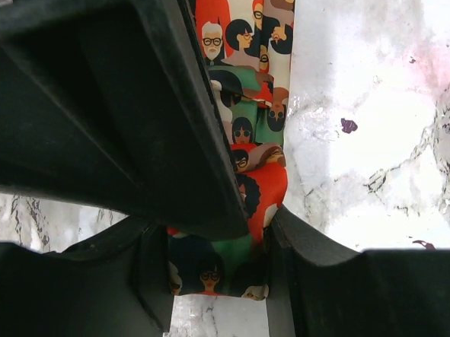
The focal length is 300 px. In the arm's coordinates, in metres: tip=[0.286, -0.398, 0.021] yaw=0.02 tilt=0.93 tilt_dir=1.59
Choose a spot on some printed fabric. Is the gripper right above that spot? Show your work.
Printed fabric: pixel (243, 11)
Spot straight below the gripper: (221, 195)
Gap right in the picture: about 0.012 m
Gap up in the picture: about 0.091 m
Picture right, in the arm's axes = (cos(yaw), sin(yaw)) = (cos(0.02), sin(0.02)) = (1.000, 0.020)
Picture up, in the arm's axes = (-sin(yaw), cos(yaw)) = (-0.020, 1.000)
Move = gap right * picture right + gap up * picture up = 0.012 * (1.000, 0.020) + 0.091 * (-0.020, 1.000) = (0.010, 0.091) m
Goal = tip + move = (0.286, -0.398) + (0.010, 0.091) = (0.296, -0.307) m
Distance to move = sqrt(0.010^2 + 0.091^2) = 0.092 m
Lined up (within 0.02 m)? 0.092 >= 0.02, so no
